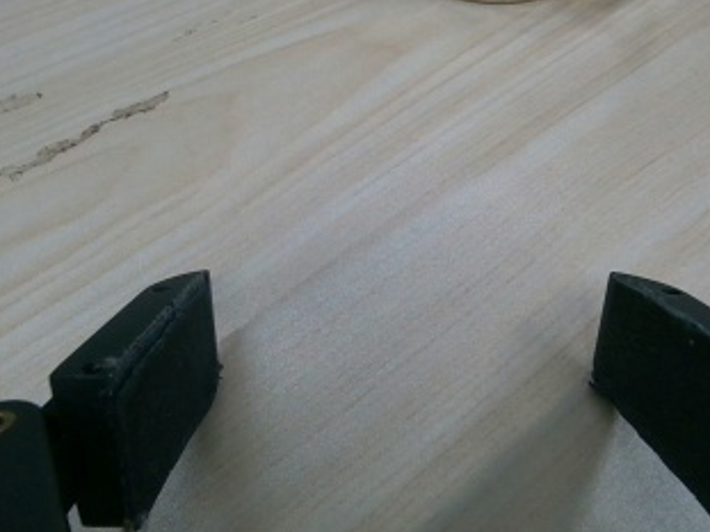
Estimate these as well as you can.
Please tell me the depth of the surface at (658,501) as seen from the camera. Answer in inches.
Roughly 3.9 in.
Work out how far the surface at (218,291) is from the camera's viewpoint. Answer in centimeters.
Roughly 11.9 cm.
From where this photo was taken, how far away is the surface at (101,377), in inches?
Roughly 2.3 in.
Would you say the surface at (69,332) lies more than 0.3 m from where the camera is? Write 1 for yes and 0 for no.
0
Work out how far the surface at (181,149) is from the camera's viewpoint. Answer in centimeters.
Roughly 13.9 cm.
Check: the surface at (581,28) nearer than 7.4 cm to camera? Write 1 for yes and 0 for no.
0
